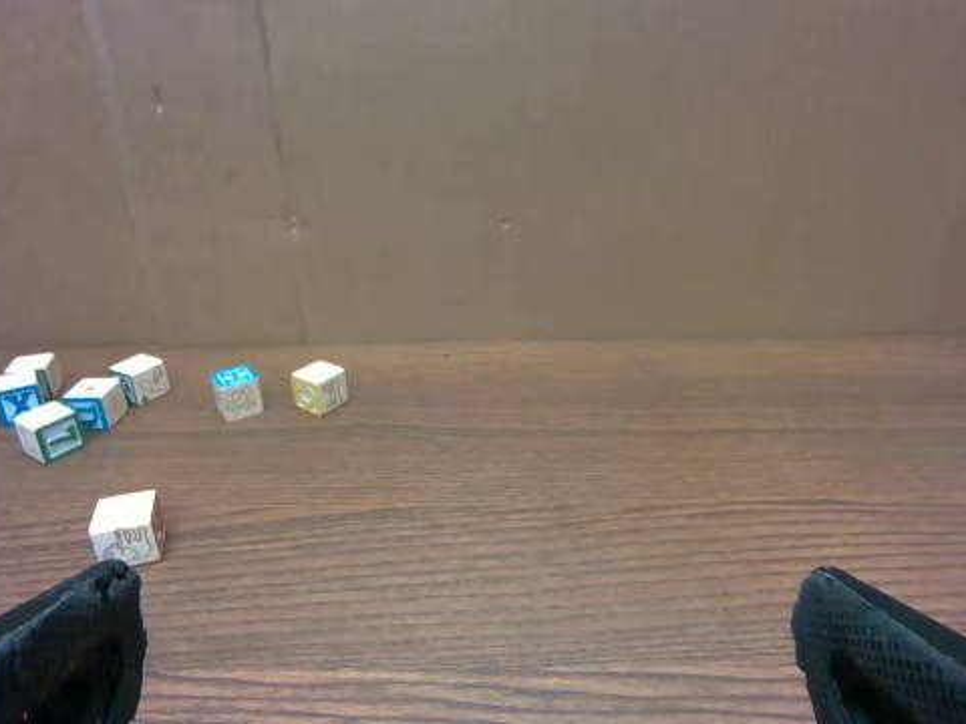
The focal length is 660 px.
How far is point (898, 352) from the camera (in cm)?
59.7
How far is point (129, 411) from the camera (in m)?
0.52
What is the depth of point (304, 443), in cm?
47.6
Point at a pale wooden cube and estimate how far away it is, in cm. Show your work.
Position in the image: (320, 395)
Edges: (293, 399), (344, 378)
Span in the image = √((344 - 293)² + (399 - 378)²) = 55 px
Physical span ≈ 4.2 cm
Depth = focal length × physical span / span in the image = 660 × 4.2 / 55 = 50.4 cm
